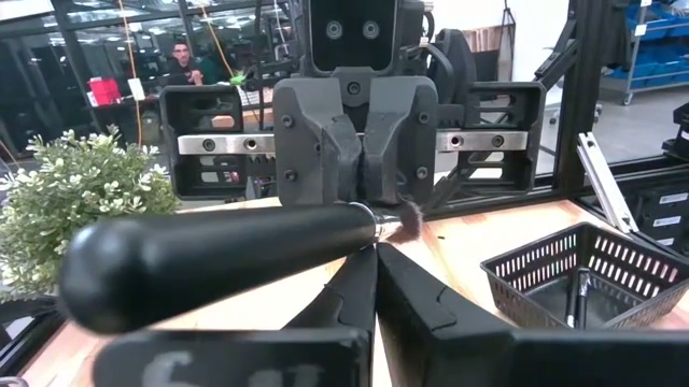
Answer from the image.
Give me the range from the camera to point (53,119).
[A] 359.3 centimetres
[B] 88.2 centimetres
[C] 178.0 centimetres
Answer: A
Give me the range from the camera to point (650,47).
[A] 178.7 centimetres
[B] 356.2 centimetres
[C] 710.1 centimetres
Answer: B
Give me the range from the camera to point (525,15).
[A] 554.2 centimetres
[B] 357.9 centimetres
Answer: B
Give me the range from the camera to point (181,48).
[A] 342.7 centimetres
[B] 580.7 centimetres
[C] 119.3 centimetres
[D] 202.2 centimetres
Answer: A
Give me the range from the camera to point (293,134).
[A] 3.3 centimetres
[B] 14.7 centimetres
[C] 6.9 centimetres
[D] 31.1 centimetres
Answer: B
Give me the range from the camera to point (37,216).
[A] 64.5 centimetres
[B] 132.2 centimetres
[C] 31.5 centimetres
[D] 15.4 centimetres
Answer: C
